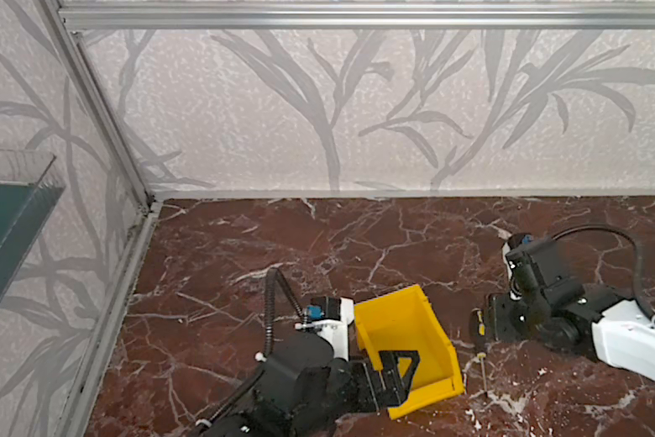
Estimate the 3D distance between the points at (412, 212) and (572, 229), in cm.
44.1
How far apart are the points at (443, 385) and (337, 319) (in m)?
0.26
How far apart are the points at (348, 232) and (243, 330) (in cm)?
27.6
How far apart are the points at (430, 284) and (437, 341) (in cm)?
18.1
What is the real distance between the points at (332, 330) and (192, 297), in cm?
43.1
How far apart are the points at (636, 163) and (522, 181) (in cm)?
22.6
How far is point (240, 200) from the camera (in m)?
1.24
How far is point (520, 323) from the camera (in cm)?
80.9
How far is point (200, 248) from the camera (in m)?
1.16
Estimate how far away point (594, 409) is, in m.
0.95
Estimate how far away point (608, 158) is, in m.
1.23
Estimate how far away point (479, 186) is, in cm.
127.0
